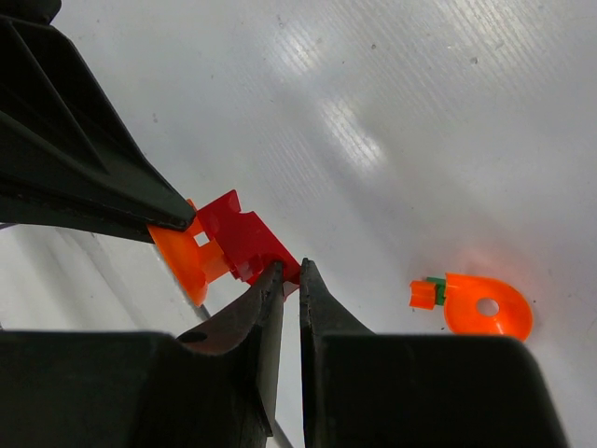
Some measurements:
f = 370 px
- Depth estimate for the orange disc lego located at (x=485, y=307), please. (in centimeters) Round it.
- 23 cm
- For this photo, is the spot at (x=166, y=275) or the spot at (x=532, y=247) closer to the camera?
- the spot at (x=532, y=247)
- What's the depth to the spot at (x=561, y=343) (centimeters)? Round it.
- 22 cm
